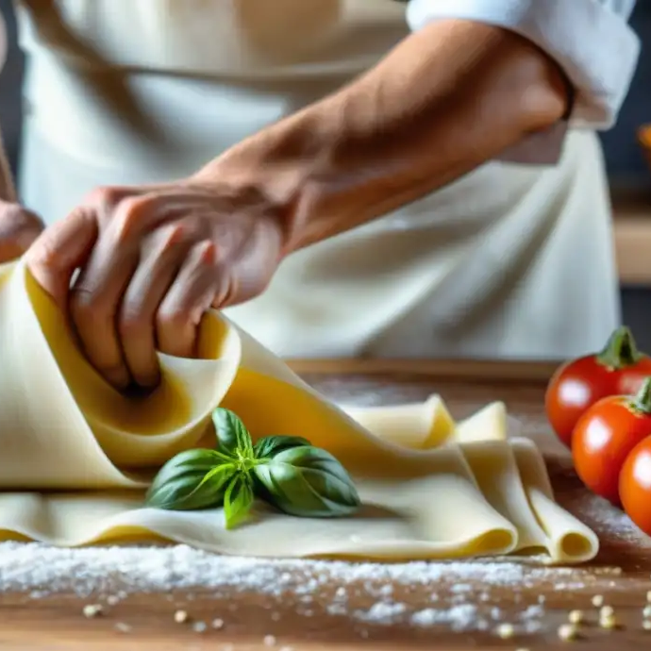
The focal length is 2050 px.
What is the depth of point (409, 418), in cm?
99.2
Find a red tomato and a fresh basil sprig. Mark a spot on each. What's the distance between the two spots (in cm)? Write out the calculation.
Red tomato: pixel (601, 380), depth ≈ 97.4 cm
Fresh basil sprig: pixel (253, 475), depth ≈ 87.5 cm
Difference in the image plane ≈ 17.1 cm
Depth difference = 97.4 - 87.5 = 9.9 cm
Total distance = sqrt(difference in the image plane^2 + depth difference^2) = sqrt(17.1^2 + 9.9^2) = 19.8 cm
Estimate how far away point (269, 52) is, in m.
1.18
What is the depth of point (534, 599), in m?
0.80
